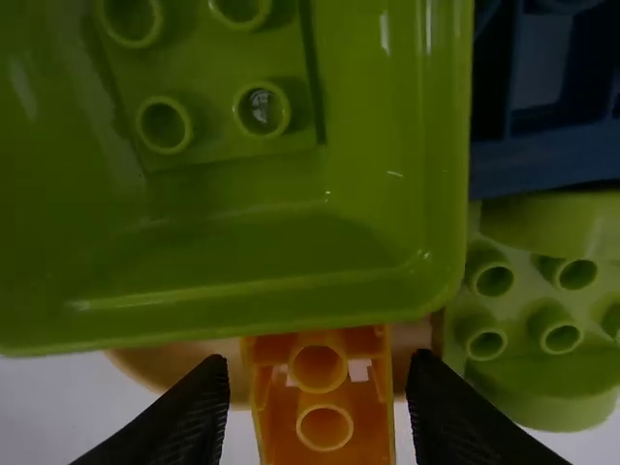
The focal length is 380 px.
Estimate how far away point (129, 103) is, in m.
0.062
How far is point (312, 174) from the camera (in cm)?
6.6
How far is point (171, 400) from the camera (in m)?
0.068
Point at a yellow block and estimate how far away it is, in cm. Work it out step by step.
Pixel: (325, 397)
Edges: (251, 404), (391, 394)
Span in pixels = √((391 − 251)² + (404 − 394)²) = 140 px
Actual span ≈ 2.9 cm
Depth = focal length × actual span / span in pixels = 380 × 2.9 / 140 = 7.9 cm
